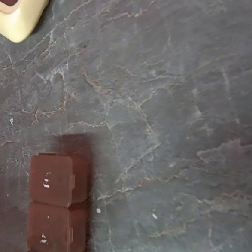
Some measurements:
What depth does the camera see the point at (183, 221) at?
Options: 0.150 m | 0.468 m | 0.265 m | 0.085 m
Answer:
0.150 m
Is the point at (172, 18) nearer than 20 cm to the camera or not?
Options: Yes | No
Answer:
Yes
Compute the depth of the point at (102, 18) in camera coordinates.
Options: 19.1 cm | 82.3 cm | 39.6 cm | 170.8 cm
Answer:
19.1 cm
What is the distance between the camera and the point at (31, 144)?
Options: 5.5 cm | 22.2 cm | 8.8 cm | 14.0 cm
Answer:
22.2 cm
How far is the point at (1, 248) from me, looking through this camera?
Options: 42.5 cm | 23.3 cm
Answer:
23.3 cm
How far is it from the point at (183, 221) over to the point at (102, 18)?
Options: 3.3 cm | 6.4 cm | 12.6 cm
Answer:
12.6 cm
